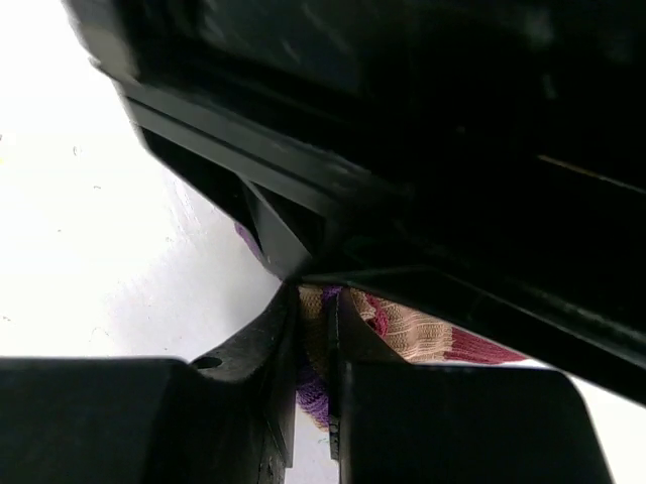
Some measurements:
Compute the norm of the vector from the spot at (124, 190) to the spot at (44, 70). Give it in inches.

approx. 1.9 in

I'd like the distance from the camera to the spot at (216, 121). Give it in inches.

approx. 2.1 in

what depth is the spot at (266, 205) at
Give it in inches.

approx. 3.4 in

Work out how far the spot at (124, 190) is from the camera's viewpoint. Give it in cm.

approx. 14.3 cm

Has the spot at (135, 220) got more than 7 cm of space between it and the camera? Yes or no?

yes

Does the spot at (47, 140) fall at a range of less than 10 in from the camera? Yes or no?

yes

